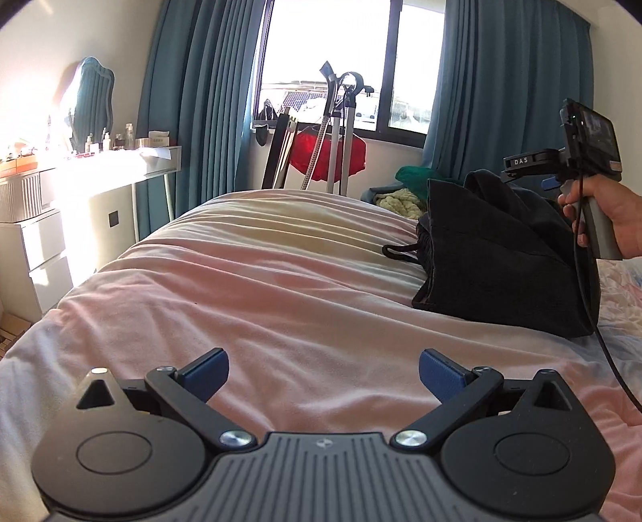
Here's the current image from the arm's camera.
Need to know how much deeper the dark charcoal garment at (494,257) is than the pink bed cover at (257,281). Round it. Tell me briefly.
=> 9 centimeters more distance.
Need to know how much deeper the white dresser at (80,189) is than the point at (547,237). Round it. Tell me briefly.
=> 40 centimeters more distance.
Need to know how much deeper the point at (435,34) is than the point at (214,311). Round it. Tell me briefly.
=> 114 centimeters more distance.
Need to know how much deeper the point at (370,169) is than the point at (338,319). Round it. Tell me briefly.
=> 151 centimeters more distance.
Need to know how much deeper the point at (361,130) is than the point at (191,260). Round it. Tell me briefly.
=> 140 centimeters more distance.
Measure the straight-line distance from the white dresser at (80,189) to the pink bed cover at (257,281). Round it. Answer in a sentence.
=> My estimate is 107 centimeters.
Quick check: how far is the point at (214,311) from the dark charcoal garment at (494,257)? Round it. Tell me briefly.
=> Roughly 38 centimeters in a straight line.
